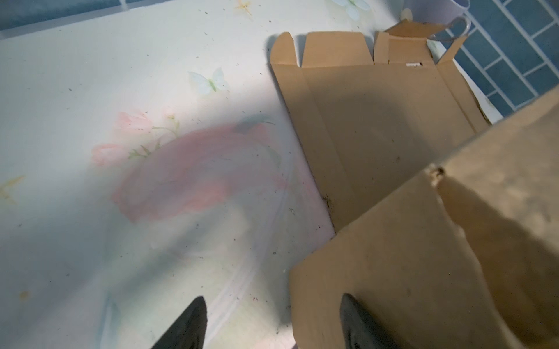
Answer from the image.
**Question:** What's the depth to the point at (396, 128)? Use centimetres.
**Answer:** Looks like 32.3 cm.

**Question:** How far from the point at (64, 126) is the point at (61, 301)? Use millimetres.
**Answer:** They're about 135 mm apart.

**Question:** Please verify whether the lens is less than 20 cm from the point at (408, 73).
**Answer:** No.

